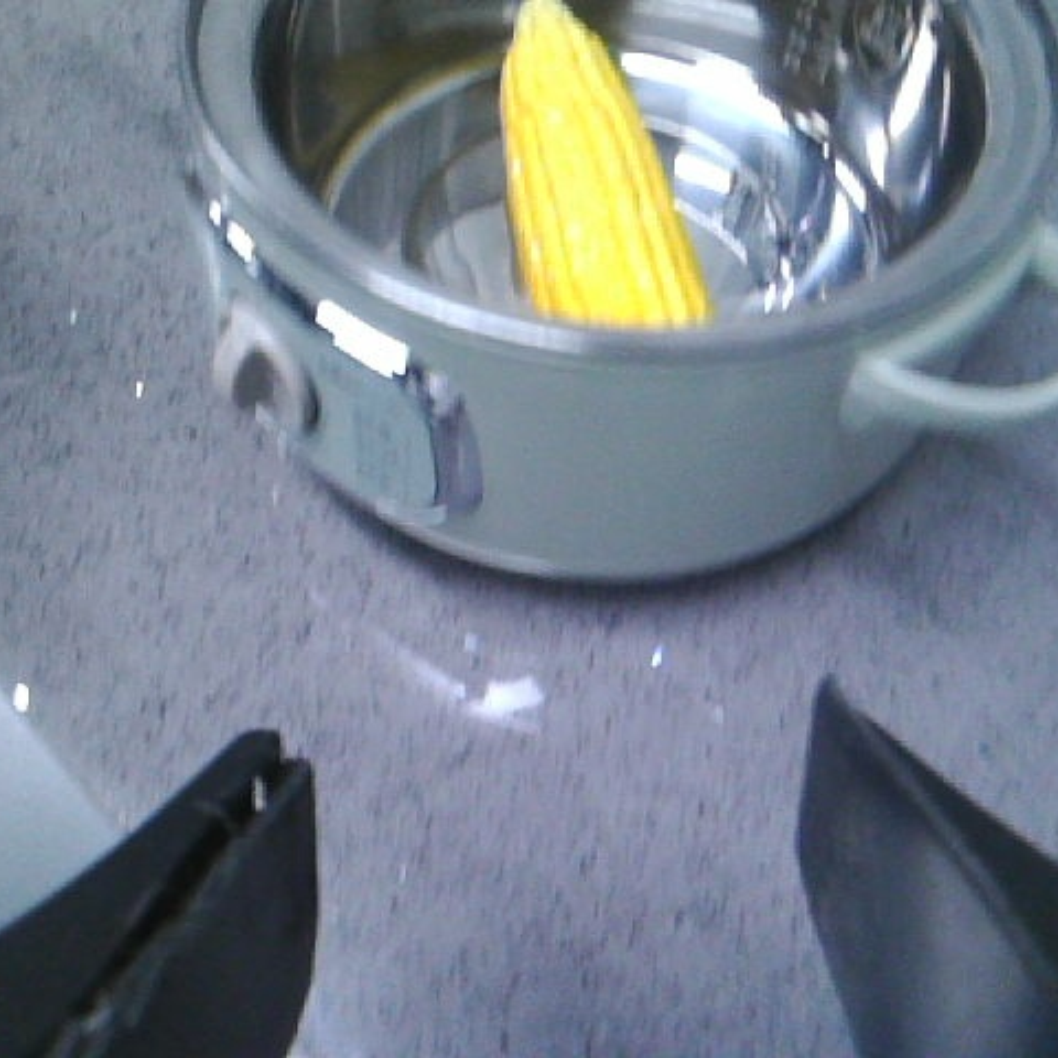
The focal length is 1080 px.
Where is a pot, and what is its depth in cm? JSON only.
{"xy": [858, 144], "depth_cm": 36.6}
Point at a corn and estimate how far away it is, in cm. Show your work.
Pixel: (605, 243)
Edges: (508, 198), (653, 146)
Apparent size = √((653 - 508)² + (198 - 146)²) = 154 px
Physical size ≈ 4.7 cm
Depth = focal length · physical size / apparent size = 1080 · 4.7 / 154 = 33.0 cm
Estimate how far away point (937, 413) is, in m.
0.25
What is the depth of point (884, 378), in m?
0.25
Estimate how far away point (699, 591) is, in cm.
35.7
